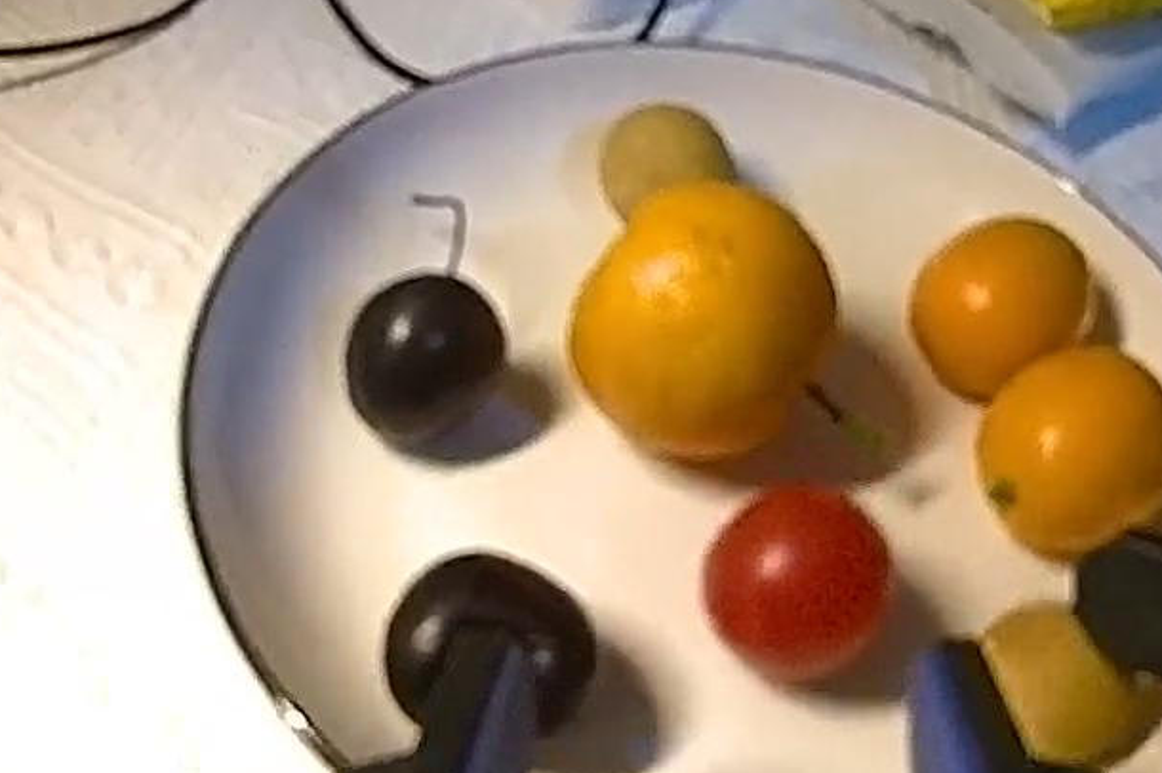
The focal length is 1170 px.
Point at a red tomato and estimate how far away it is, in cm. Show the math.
Pixel: (797, 575)
Endpoints: (732, 648), (864, 516)
Span in pixels = √((864 − 732)² + (648 − 516)²) = 187 px
True span ≈ 2.6 cm
Depth = focal length × true span ÷ span in pixels = 1170 × 2.6 ÷ 187 = 16.3 cm
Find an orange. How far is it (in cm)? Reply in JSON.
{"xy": [1073, 446], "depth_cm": 17.8}
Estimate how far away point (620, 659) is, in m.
0.167
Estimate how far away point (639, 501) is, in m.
0.186
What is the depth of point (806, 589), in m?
0.154
